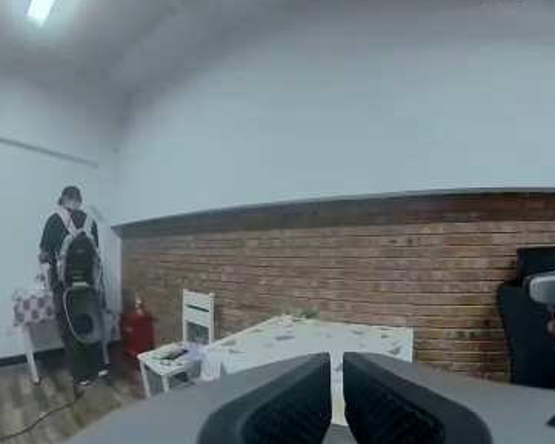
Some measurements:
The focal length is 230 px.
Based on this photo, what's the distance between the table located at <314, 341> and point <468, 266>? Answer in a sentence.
Point <468, 266> lies at a distance from the table located at <314, 341> of about 80.3 cm.
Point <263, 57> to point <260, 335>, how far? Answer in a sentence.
Going straight from point <263, 57> to point <260, 335> covers 180.4 cm.
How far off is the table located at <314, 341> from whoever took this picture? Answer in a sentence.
The distance from the camera to the table located at <314, 341> is 91.2 cm.
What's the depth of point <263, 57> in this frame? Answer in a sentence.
The estimated depth of point <263, 57> from the camera is 155.6 cm.
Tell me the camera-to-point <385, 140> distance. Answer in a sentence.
The distance from the camera to point <385, 140> is 100.4 cm.
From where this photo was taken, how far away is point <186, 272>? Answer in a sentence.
The z-distance from the camera to point <186, 272> is 189.3 cm.
